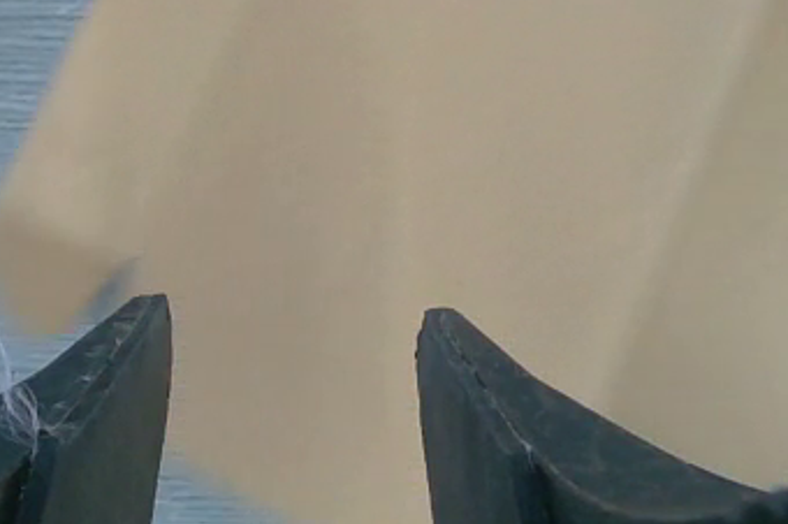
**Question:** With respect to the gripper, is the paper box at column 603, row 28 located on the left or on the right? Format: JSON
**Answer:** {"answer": "right"}

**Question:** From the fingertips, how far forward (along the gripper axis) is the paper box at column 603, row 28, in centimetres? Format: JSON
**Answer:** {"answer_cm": 19.4}

